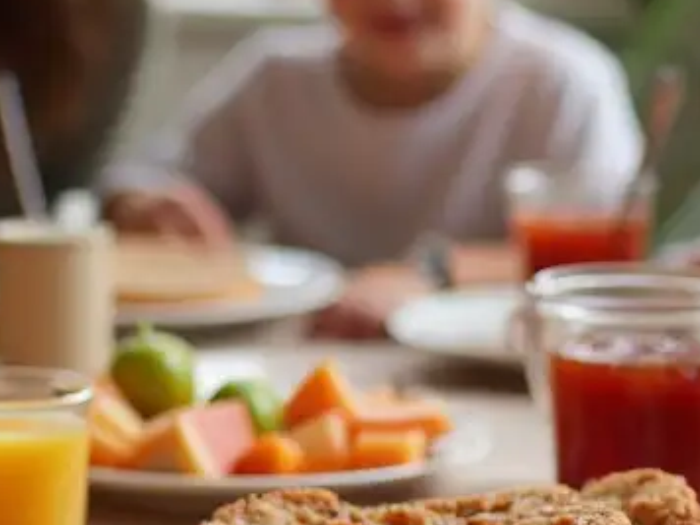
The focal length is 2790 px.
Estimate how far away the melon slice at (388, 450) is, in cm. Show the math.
Edges: (349, 445), (430, 447)
True size ≈ 4.6 cm
Apparent size = √((430 - 349)² + (447 - 445)²) = 81 px
Distance from the camera = focal length × true size / apparent size = 2790 × 4.6 / 81 = 158.4 cm
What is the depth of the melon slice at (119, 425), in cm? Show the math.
Edges: (105, 382), (105, 467)
True size ≈ 4.8 cm
Apparent size = 467 - 382 = 85 px
Distance from the camera = focal length × true size / apparent size = 2790 × 4.8 / 85 = 157.6 cm
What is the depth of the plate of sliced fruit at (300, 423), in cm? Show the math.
Edges: (95, 416), (447, 446)
True size ≈ 20.0 cm
Apparent size = √((447 - 95)² + (446 - 416)²) = 353 px
Distance from the camera = focal length × true size / apparent size = 2790 × 20.0 / 353 = 158.1 cm
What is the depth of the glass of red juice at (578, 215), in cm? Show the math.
Edges: (507, 221), (652, 221)
True size ≈ 10.9 cm
Apparent size = 652 - 507 = 145 px
Distance from the camera = focal length × true size / apparent size = 2790 × 10.9 / 145 = 209.7 cm
